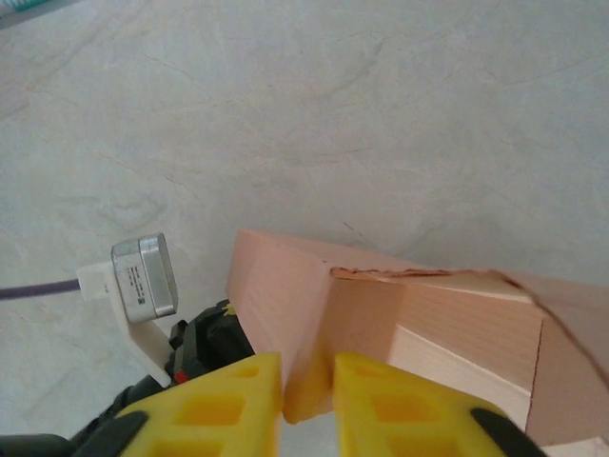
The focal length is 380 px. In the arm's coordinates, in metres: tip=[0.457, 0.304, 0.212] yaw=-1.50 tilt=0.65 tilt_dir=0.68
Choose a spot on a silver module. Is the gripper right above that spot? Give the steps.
Silver module: at (143, 276)
Where the gripper would land: (413, 292)
Gap right in the picture ≈ -0.112 m
Gap up in the picture ≈ 0.018 m
Picture right, in the arm's axes = (cos(yaw), sin(yaw)) = (cos(-1.50), sin(-1.50)) = (0.071, -0.997)
Picture up, in the arm's axes = (-sin(yaw), cos(yaw)) = (0.997, 0.071)
Move = gap right × picture right + gap up × picture up = -0.112 × (0.071, -0.997) + 0.018 × (0.997, 0.071) = (0.010, 0.113) m
Goal = tip + move = (0.457, 0.304) + (0.010, 0.113) = (0.467, 0.417) m
Distance to move = √(0.010² + 0.113²) = 0.113 m
Lined up (within 0.02 m)? 0.113 ≥ 0.02, so no
